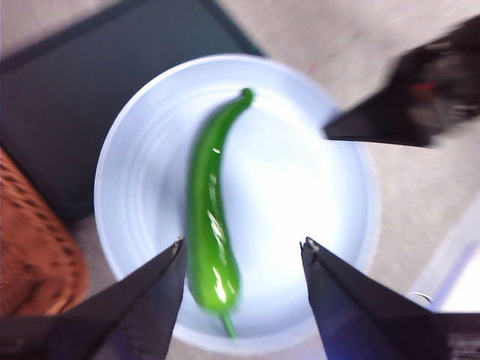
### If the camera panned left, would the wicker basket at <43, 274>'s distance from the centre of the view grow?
No.

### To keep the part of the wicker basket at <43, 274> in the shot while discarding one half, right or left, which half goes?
Right.

